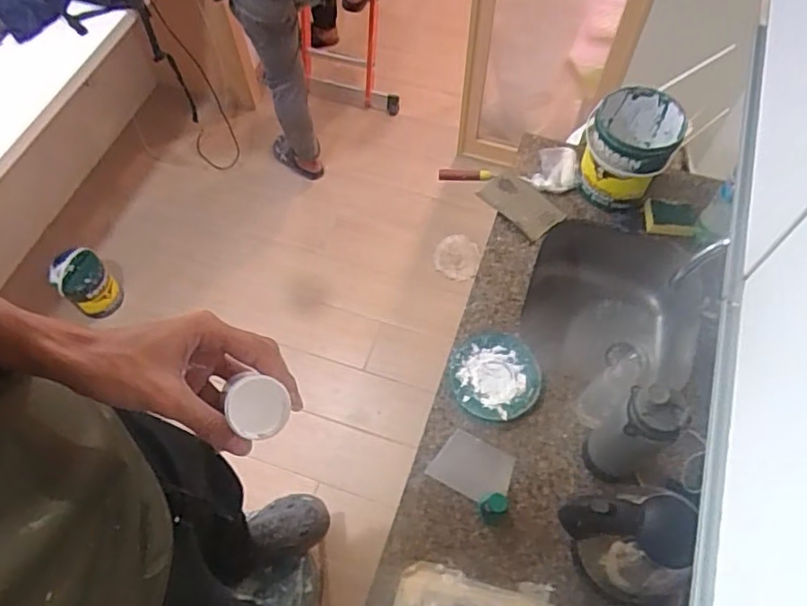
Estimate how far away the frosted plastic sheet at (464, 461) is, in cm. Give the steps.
Opposite edges: (438, 452), (508, 490)
Physical span ~ 14.2 cm
Apparent span = sqrt((508 - 438)**2 + (490 - 452)**2) = 80 px
Focal length ~ 600 px
Distance from the camera = focal length * physical span / apparent span = 600 * 14.2 / 80 = 106.5 cm
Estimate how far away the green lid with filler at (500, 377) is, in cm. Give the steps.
Opposite edges: (446, 378), (542, 378)
Physical span ~ 18.2 cm
Apparent span = 542 - 446 = 96 px
Distance from the camera = focal length * physical span / apparent span = 600 * 18.2 / 96 = 113.8 cm
